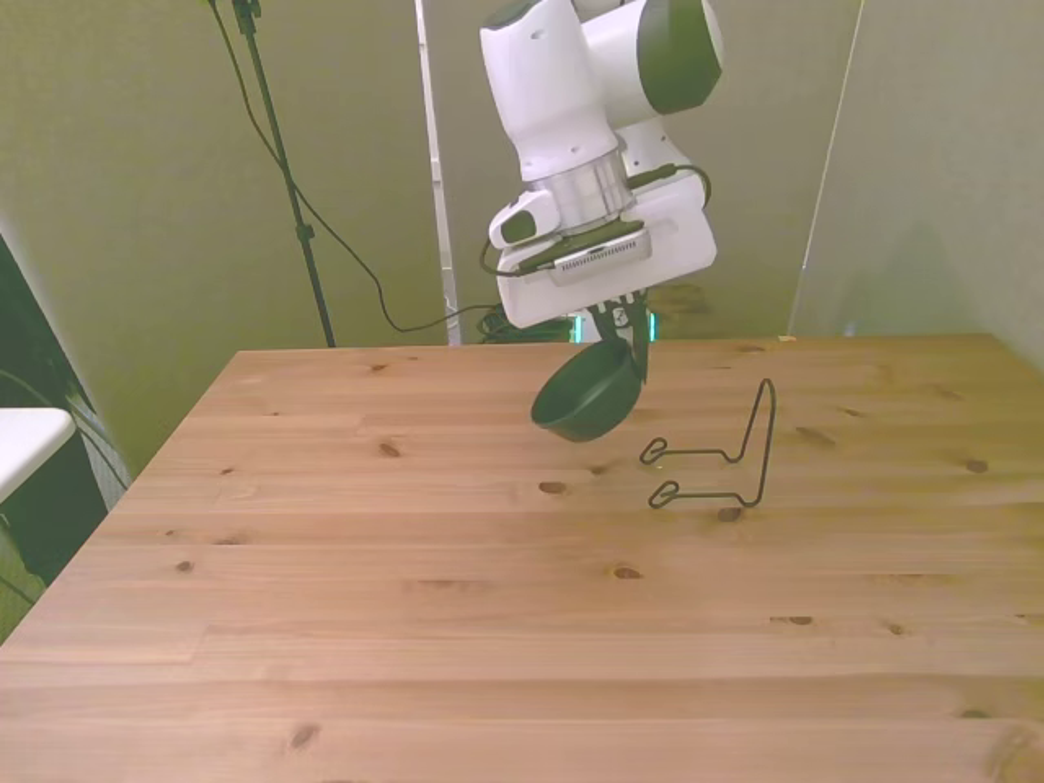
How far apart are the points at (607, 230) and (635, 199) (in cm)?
3.7
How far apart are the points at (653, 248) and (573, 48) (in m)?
0.174
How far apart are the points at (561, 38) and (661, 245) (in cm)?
18.5
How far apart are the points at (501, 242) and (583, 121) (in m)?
0.118
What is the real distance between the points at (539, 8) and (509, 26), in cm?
2.5
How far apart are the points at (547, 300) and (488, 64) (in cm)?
20.1
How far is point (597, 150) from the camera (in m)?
0.518
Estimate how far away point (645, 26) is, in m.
0.523
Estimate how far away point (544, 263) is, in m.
0.581
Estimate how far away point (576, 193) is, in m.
0.526
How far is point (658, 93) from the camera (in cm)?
54.5
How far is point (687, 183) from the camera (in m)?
0.556
